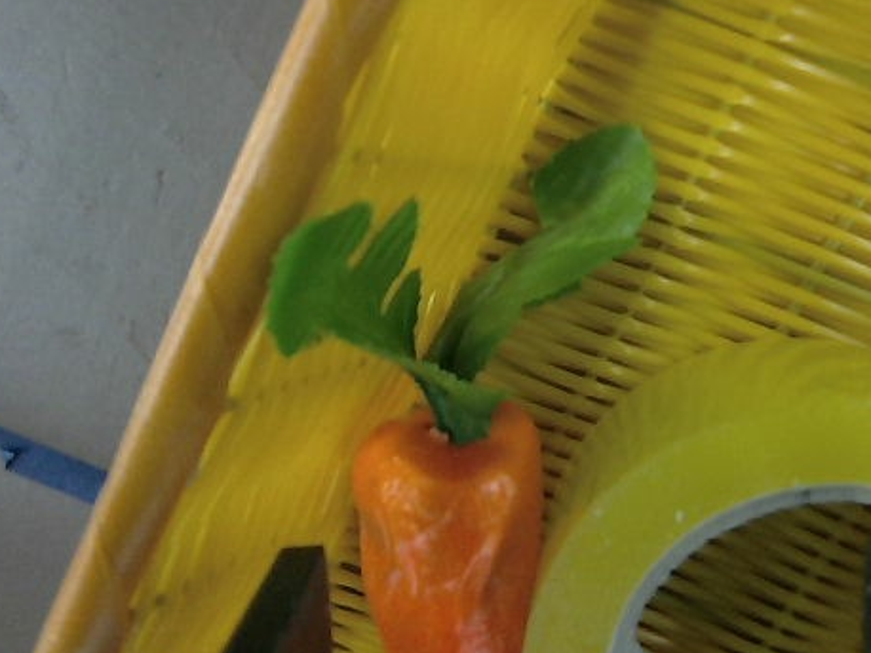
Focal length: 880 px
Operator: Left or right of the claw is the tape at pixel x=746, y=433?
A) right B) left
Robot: A) right
